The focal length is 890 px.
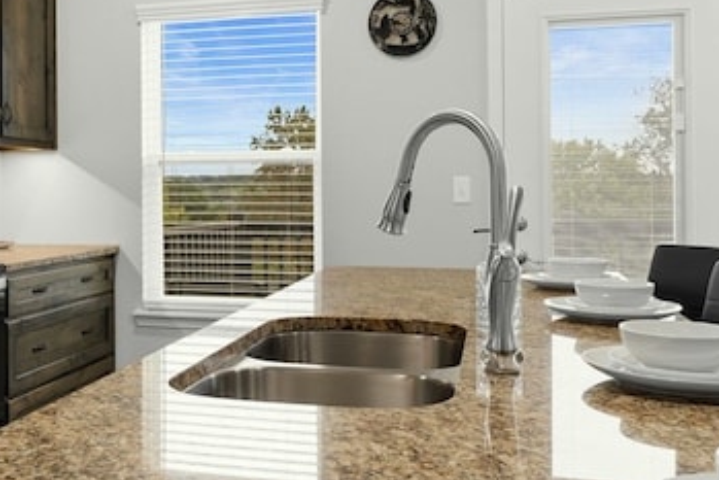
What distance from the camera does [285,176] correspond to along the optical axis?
4.03 m

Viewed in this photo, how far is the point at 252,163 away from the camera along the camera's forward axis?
4.05 metres

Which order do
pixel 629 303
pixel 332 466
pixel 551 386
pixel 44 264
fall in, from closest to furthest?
pixel 332 466
pixel 551 386
pixel 629 303
pixel 44 264

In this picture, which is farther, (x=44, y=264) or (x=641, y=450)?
(x=44, y=264)

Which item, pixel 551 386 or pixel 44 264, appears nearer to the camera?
pixel 551 386

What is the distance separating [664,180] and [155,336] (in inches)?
90.9

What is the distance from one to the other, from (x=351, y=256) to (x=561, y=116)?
1058 millimetres

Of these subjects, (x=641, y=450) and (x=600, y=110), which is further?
(x=600, y=110)

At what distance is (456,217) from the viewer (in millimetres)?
3863

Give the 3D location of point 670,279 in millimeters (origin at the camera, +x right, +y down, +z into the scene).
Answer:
(856, 104, 2623)

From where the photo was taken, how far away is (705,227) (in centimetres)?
371

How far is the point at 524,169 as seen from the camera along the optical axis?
150 inches

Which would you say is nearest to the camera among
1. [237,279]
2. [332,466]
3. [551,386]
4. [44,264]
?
[332,466]

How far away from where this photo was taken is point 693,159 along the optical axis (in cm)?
370

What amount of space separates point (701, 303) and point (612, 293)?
84 centimetres

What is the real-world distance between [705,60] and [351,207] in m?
1.53

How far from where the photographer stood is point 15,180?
4185 mm

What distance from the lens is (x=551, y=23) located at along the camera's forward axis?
3757 mm

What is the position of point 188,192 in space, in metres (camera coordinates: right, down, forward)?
(-0.80, -0.22, 4.11)

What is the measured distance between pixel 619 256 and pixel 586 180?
330mm

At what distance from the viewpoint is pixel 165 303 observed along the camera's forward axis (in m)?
4.10

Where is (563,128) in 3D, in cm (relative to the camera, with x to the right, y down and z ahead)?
(83, -46, 377)

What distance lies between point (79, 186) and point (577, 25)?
2349mm
